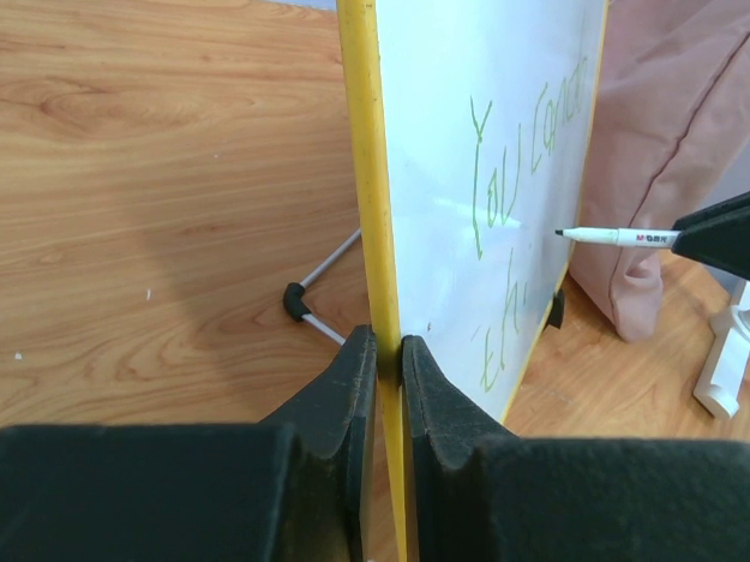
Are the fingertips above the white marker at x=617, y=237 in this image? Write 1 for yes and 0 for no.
0.

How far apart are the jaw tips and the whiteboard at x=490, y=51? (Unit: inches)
3.8 in.

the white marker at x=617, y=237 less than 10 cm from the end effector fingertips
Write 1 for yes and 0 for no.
0

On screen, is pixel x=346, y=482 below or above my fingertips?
Below.

